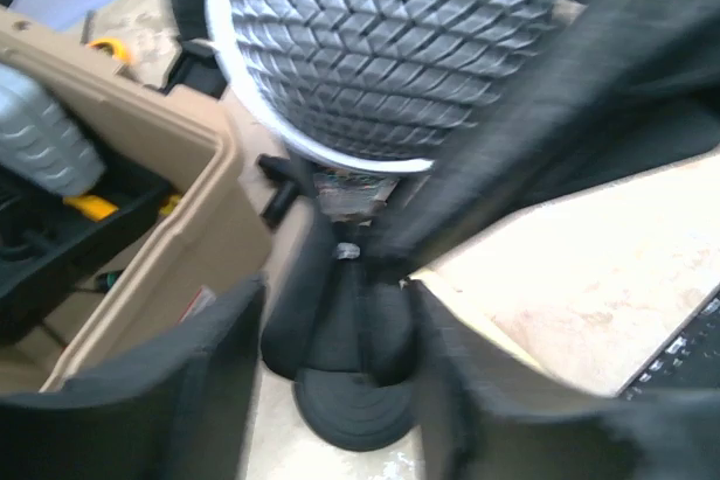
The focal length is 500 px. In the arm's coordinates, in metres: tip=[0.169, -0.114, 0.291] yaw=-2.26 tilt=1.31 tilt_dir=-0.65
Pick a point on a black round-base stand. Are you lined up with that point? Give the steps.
Black round-base stand: pixel (357, 415)
Where the gripper would land, going straight down: (336, 286)
Gap right in the image ≈ -0.031 m (measured in the arm's xy plane; from this camera angle, the point appears right of the landing spot)
Gap up in the image ≈ -0.017 m
Image right, in the arm's axes = (cos(yaw), sin(yaw)) = (cos(-2.26), sin(-2.26)) = (-0.636, -0.772)
Image up, in the arm's axes = (-sin(yaw), cos(yaw)) = (0.772, -0.636)
Move = gap right × image right + gap up × image up = -0.031 × (-0.636, -0.772) + (-0.017) × (0.772, -0.636) = (0.007, 0.035) m
Target = tip + move = (0.169, -0.114) + (0.007, 0.035) = (0.176, -0.079) m
Distance to move = √(0.007² + 0.035²) = 0.036 m
Lined up (within 0.02 m)? 0.036 ≥ 0.02, so no
